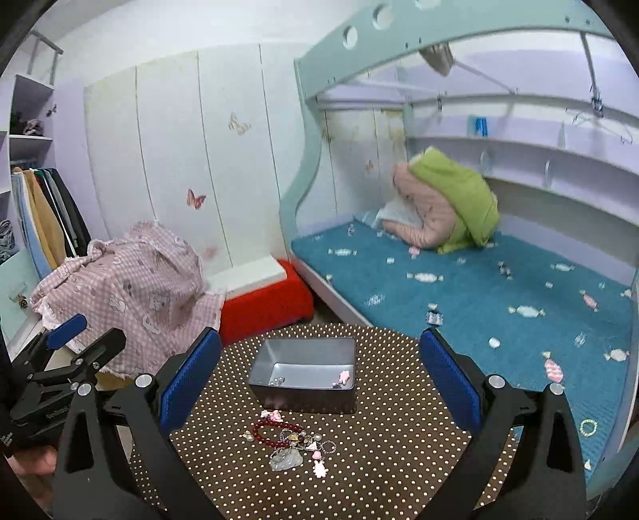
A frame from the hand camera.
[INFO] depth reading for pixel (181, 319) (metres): 1.05
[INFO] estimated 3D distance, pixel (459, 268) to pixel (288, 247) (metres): 1.06
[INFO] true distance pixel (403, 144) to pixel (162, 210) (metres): 1.82
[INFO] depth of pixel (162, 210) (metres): 1.22
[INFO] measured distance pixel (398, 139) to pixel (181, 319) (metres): 1.94
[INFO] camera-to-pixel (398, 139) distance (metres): 1.74
